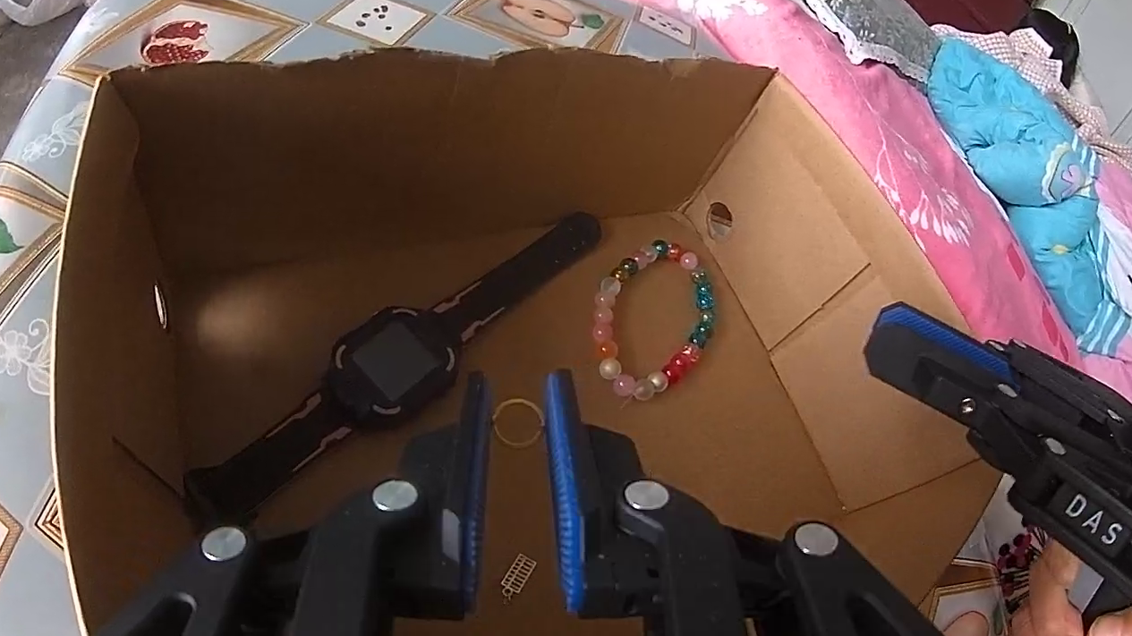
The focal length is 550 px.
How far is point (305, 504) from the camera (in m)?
0.177
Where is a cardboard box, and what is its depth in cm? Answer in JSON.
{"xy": [283, 204], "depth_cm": 20.2}
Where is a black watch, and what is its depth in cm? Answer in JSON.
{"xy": [397, 361], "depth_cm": 20.9}
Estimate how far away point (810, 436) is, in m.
0.255
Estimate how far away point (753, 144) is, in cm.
27.2
